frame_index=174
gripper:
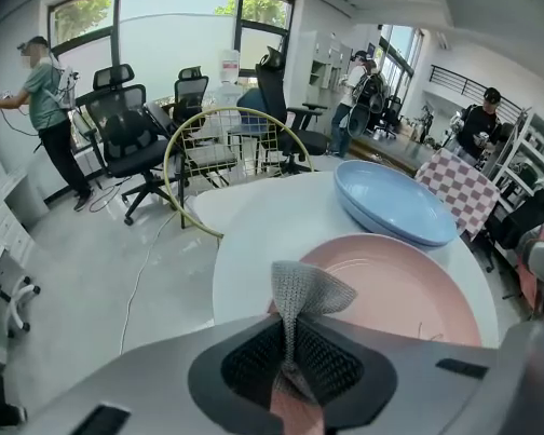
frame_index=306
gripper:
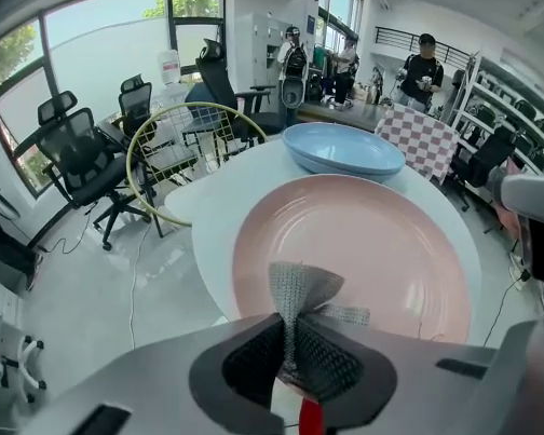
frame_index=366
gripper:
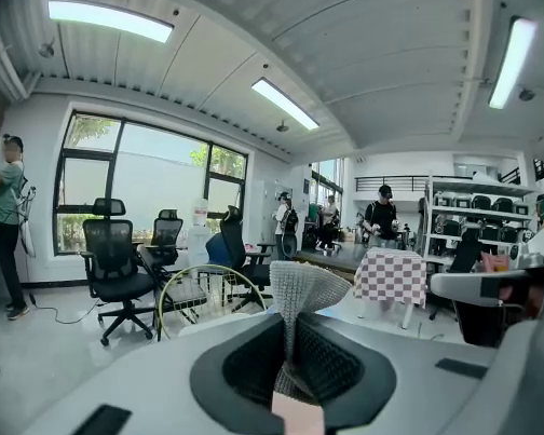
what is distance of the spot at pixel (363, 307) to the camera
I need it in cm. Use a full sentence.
From the viewpoint of this photo, the spot at pixel (363, 307) is 154.3 cm away.
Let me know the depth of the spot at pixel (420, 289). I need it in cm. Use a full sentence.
The depth of the spot at pixel (420, 289) is 109.0 cm.
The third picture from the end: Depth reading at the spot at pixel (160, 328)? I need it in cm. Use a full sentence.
In camera coordinates, the spot at pixel (160, 328) has a depth of 63.3 cm.
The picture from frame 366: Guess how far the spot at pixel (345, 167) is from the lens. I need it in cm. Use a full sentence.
The spot at pixel (345, 167) is at a depth of 602.0 cm.
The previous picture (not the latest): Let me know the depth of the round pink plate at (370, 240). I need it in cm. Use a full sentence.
The depth of the round pink plate at (370, 240) is 17.9 cm.
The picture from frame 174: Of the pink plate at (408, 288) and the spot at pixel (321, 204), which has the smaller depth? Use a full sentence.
Between the pink plate at (408, 288) and the spot at pixel (321, 204), the one closer to the camera is the pink plate at (408, 288).
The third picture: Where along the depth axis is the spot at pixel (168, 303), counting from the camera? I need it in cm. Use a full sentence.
The photo places the spot at pixel (168, 303) at a depth of 93.8 cm.
